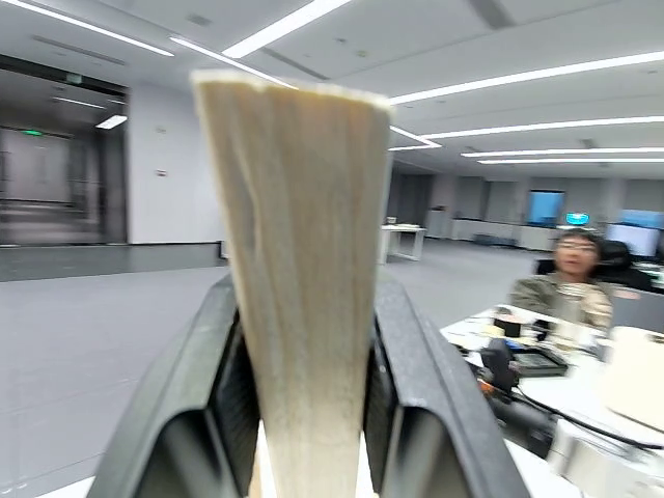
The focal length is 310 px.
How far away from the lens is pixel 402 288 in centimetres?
7.1

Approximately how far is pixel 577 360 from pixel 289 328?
1.18 metres

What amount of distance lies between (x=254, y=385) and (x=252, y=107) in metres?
0.05

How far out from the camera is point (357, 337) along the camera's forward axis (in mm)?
60

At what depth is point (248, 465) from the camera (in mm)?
67

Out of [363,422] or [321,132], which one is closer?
[321,132]

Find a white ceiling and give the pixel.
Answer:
(415, 43)

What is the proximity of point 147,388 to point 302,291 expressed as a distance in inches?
1.22

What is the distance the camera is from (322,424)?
0.07 m

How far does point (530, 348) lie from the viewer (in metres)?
0.90

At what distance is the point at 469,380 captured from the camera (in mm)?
55

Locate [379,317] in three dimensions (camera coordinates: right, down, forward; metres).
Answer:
(0.010, 0.012, 0.063)

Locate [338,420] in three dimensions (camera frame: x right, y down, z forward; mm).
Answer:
(3, 36, 69)

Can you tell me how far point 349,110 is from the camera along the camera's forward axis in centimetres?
4.8

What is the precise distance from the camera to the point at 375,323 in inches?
2.51
